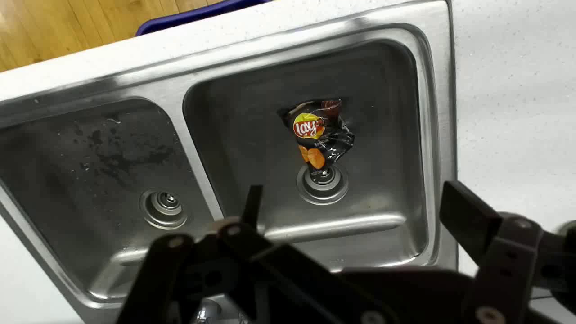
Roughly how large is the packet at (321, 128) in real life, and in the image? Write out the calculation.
Actual span ≈ 12.4 cm
Edges: (307, 101), (337, 160)
Span in the image = sqrt((337 - 307)^2 + (160 - 101)^2) = 66 px
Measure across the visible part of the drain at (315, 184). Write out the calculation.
Actual span ≈ 11.1 cm
Edges: (297, 185), (348, 184)
Span in the image = sqrt((348 - 297)^2 + (185 - 184)^2) = 51 px
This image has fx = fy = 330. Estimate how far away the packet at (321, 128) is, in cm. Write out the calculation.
Distance = focal length * actual span / span in the image = 330 * 12.4 / 66 = 62.0 cm
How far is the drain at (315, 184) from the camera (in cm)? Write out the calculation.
Distance = focal length * actual span / span in the image = 330 * 11.1 / 51 = 71.8 cm
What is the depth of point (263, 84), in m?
0.614
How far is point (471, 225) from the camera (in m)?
0.130
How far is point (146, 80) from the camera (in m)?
0.491
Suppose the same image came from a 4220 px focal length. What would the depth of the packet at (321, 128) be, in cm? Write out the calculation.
Distance = focal length * actual span / span in the image = 4220 * 12.4 / 66 = 792.8 cm
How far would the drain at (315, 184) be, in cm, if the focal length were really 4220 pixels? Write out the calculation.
Distance = focal length * actual span / span in the image = 4220 * 11.1 / 51 = 918.5 cm
